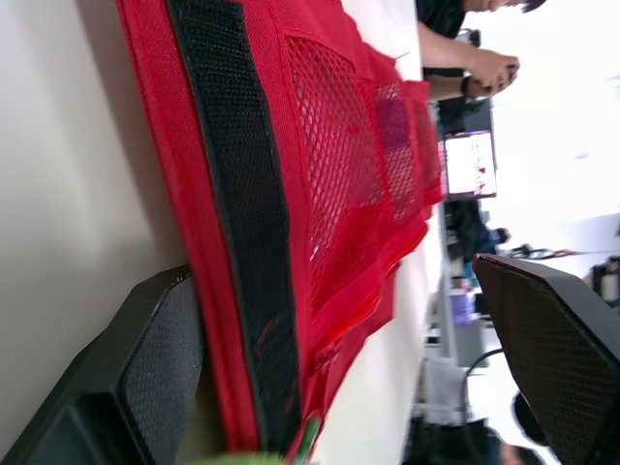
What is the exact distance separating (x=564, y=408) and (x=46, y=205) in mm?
102

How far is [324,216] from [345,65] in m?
0.063

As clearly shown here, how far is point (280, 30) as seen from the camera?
0.110 metres

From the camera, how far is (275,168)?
3.94 inches

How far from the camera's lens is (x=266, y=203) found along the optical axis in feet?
0.311

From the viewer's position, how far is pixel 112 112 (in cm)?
8.4

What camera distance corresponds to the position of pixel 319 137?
0.128 meters

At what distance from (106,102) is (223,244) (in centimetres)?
4.1

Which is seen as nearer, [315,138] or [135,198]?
[135,198]

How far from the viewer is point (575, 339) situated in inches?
2.48

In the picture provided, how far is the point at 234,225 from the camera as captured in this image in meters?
0.084

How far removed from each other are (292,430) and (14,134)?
0.307 feet

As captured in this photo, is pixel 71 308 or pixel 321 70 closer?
pixel 71 308

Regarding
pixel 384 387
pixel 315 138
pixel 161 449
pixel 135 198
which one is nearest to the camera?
pixel 161 449

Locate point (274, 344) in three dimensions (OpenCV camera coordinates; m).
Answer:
(-0.009, 0.028, 0.096)

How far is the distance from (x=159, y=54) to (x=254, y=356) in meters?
0.068

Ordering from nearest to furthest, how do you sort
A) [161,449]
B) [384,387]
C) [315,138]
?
[161,449] < [315,138] < [384,387]

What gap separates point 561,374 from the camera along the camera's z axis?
0.221 ft

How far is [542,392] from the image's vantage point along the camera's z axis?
0.074 meters

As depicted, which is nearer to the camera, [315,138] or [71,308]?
[71,308]

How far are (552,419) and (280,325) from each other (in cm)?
6.1

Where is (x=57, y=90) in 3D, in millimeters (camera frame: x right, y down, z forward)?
(-50, -28, 73)

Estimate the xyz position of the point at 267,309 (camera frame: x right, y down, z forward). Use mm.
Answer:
(-11, 18, 94)
